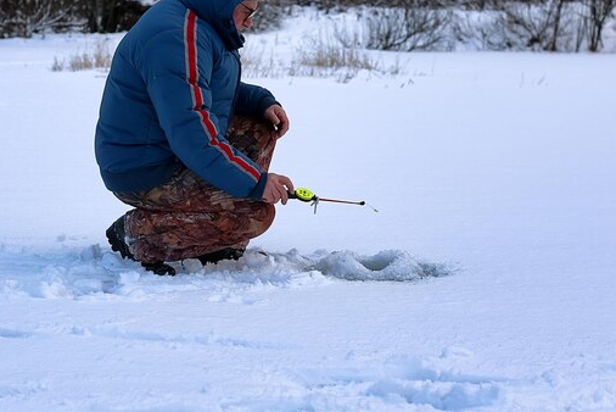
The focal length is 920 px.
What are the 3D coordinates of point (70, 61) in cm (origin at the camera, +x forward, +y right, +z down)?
(1164, -301, -183)

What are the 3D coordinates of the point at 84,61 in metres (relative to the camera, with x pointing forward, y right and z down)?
(10.79, -2.62, -1.69)

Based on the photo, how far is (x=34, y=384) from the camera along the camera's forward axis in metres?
2.00

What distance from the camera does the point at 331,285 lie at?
2.89 meters

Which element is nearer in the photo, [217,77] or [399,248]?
[217,77]

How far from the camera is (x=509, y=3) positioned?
753 inches

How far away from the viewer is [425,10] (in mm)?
17751

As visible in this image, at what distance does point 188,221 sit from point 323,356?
38.3 inches

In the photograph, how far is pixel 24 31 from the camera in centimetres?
1875

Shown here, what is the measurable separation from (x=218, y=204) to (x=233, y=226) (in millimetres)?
91

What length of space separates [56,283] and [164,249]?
414mm

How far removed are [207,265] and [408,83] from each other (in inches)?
284

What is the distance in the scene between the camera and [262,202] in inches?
120

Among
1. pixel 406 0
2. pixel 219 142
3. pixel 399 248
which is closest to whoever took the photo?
pixel 219 142

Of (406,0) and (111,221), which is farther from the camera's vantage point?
(406,0)

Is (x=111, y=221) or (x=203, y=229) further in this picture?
(x=111, y=221)

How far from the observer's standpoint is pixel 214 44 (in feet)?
9.28

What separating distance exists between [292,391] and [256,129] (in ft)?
4.75

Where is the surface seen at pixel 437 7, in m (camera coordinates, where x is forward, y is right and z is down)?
(19.14, 2.69, -4.11)

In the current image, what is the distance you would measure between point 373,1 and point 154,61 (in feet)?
63.2

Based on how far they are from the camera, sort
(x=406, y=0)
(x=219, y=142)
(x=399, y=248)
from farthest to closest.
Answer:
(x=406, y=0)
(x=399, y=248)
(x=219, y=142)

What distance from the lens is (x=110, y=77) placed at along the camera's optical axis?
2.92 metres

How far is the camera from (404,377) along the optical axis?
6.93ft
